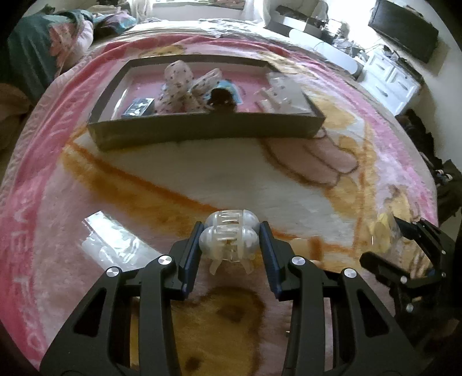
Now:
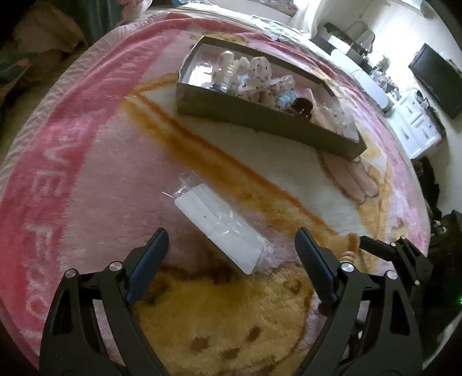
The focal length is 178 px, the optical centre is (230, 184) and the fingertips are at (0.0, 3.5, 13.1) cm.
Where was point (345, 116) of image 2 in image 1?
[285, 90]
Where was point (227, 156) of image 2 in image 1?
[143, 182]
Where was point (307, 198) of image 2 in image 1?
[244, 204]
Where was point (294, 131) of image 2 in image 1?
[222, 128]
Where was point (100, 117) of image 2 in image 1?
[46, 173]
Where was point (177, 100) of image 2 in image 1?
[94, 140]
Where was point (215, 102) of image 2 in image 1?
[125, 129]
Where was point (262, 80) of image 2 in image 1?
[179, 86]
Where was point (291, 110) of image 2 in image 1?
[206, 107]
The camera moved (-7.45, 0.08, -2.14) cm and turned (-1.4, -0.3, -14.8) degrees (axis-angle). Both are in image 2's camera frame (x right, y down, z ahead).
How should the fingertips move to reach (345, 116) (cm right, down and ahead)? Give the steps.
Same point in image 1: (285, 90)
Lens distortion: too large to triangulate
Depth ≈ 22.5 cm
Right of the camera ≈ 18.2 cm
Down from the camera ≈ -10.8 cm
From the fingertips = (right, down, depth) - fingertips = (18.2, -10.8, 22.5) - (0.0, 3.5, 13.1) = (18.2, -14.3, 9.4) cm
Is that point where the fingertips would close? no
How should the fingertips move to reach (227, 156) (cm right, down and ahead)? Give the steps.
Same point in image 1: (143, 182)
Lens distortion: too large to triangulate
Depth ≈ 17.5 cm
Right of the camera = (x - centre x) · depth / focal length = (227 - 230) · 17.5 / 178 = -0.3 cm
Down from the camera = (y - centre y) · depth / focal length = (156 - 184) · 17.5 / 178 = -2.8 cm
From the fingertips = (right, down, depth) - fingertips = (-0.3, -2.8, 17.5) - (0.0, 3.5, 13.1) = (-0.3, -6.3, 4.4) cm
Is that point where the fingertips would close? no
